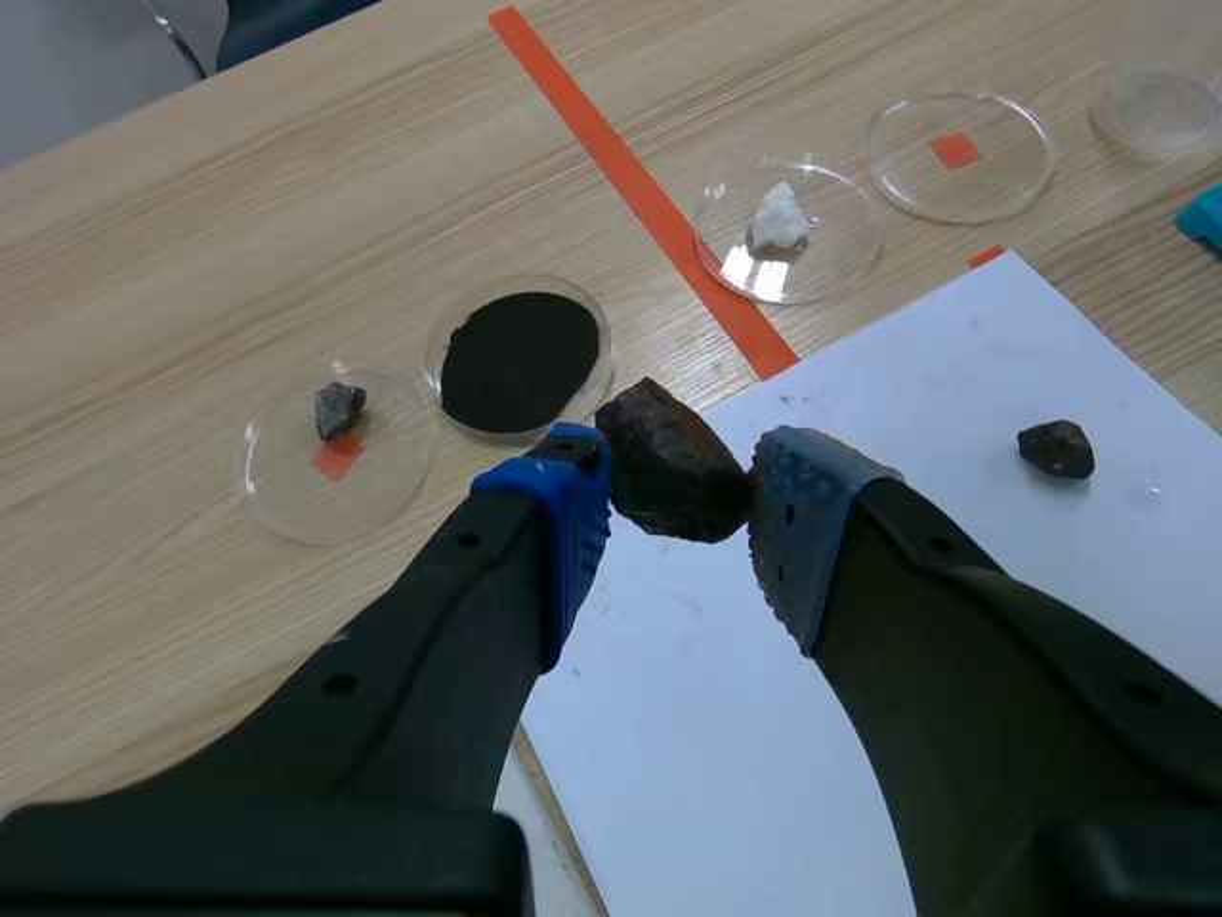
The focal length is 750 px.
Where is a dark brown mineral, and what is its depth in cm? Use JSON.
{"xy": [669, 465], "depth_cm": 14.6}
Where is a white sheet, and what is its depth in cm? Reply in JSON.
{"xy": [955, 497], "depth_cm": 30.5}
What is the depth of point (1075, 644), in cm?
7.9
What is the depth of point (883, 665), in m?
0.109
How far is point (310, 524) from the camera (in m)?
0.334
